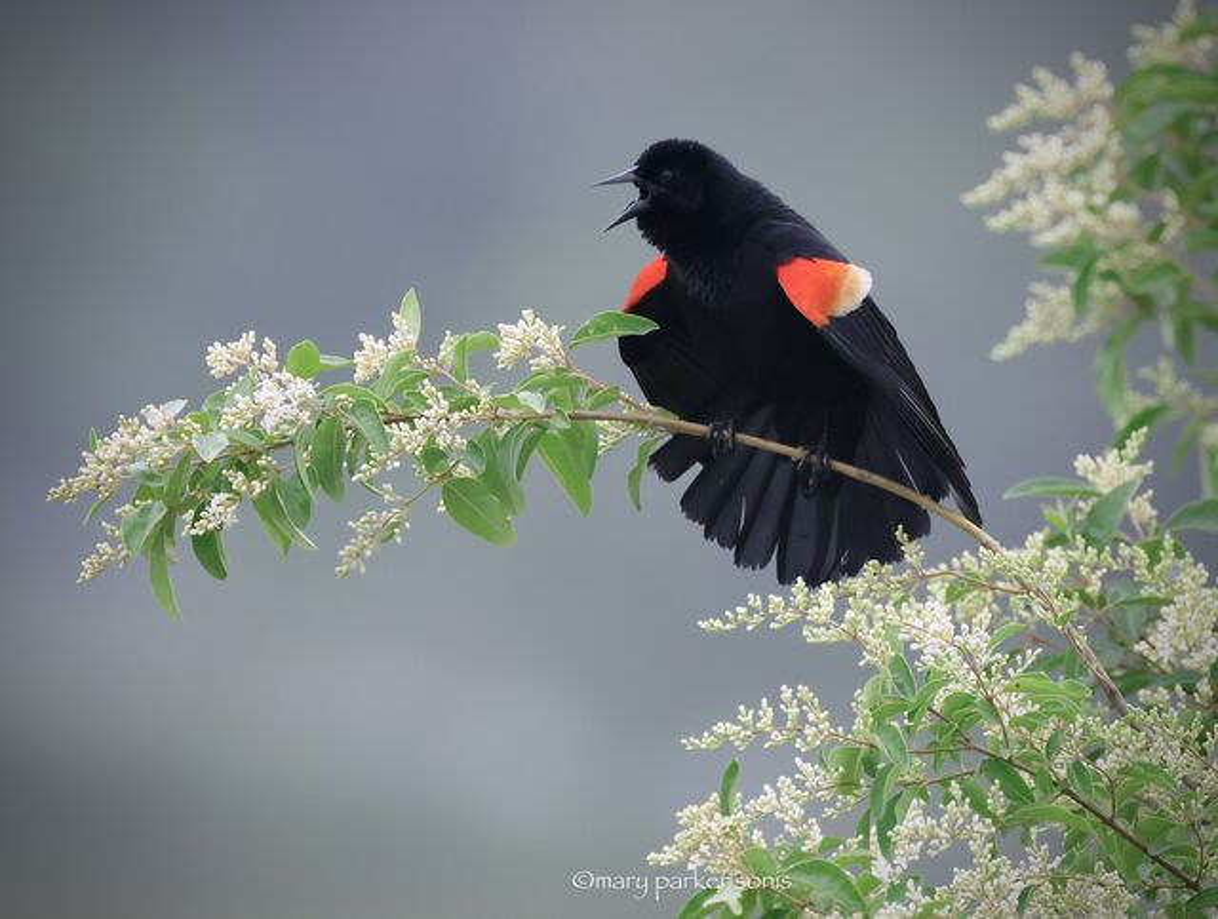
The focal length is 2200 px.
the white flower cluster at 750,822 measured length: 8.5 centimetres
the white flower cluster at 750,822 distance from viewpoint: 94.7 centimetres
